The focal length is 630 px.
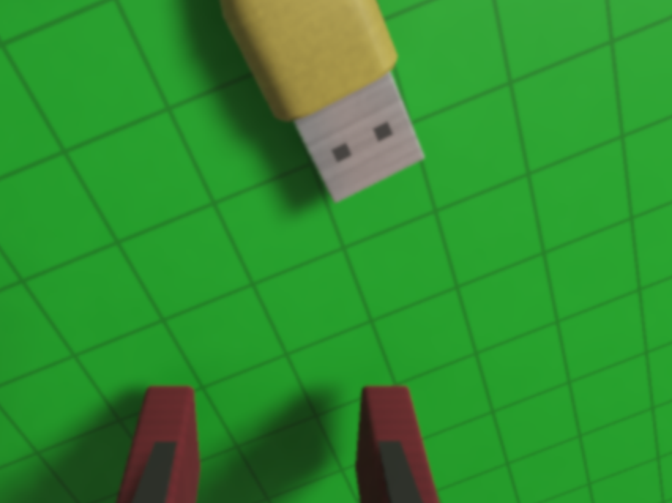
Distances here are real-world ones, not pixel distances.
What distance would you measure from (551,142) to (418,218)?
2.0 cm

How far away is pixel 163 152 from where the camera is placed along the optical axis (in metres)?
0.07

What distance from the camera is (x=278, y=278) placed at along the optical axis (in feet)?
0.28

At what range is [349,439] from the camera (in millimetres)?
103

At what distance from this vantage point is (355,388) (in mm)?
98

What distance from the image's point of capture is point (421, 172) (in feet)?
0.27

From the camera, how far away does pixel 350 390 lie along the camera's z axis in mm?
98

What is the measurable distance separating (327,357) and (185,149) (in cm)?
3.8

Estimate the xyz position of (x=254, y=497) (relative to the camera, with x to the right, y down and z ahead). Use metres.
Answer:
(-0.014, 0.041, 0.105)

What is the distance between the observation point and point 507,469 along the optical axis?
11.5 cm

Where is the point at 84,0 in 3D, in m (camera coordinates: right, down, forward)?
(-0.027, -0.027, 0.064)

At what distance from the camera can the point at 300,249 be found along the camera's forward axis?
84 millimetres

